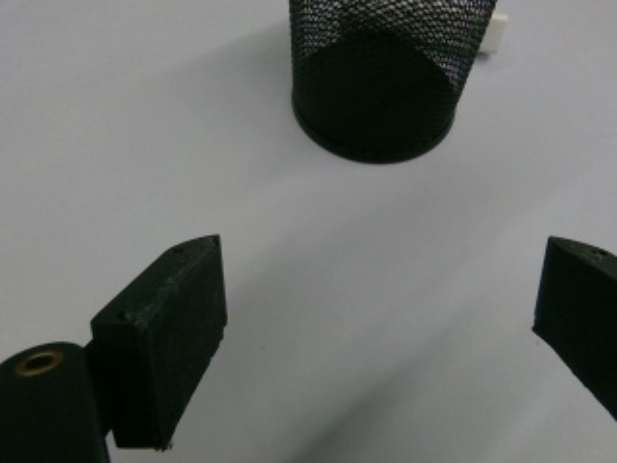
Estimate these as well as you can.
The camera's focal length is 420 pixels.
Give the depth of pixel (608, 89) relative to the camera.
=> 22.2cm.
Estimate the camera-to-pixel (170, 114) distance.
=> 22.2cm.
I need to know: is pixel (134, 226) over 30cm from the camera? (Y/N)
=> N.
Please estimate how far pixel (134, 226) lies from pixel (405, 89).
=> 13.1cm.
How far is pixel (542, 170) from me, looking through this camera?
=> 19.6cm.
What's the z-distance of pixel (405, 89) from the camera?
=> 17.0cm.
